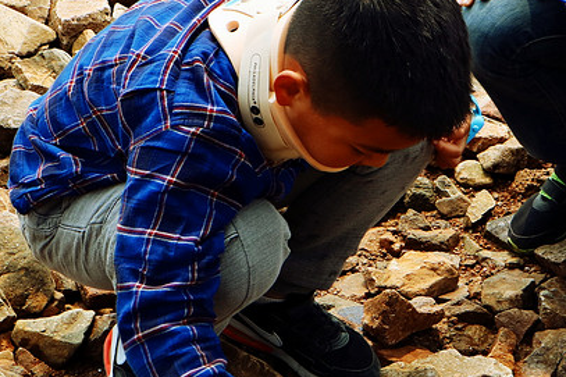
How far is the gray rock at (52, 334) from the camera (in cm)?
225.4
